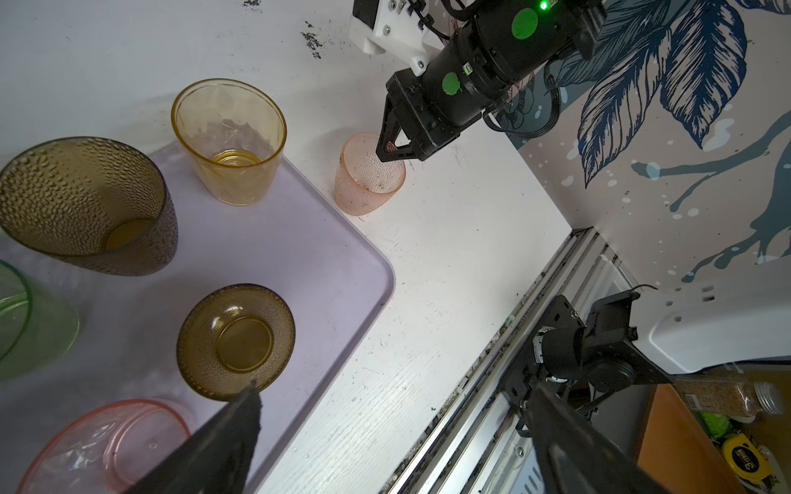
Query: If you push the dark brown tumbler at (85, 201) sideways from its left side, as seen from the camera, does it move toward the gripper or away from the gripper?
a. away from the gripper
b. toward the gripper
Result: b
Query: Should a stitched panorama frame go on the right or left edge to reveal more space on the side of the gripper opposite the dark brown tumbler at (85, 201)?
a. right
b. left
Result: a
